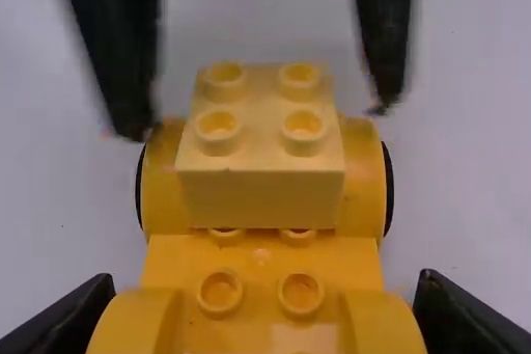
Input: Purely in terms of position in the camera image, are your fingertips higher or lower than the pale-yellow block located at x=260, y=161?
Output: lower
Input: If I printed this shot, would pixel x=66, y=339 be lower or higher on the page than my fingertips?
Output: lower
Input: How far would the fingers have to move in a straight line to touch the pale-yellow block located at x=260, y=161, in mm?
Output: 36
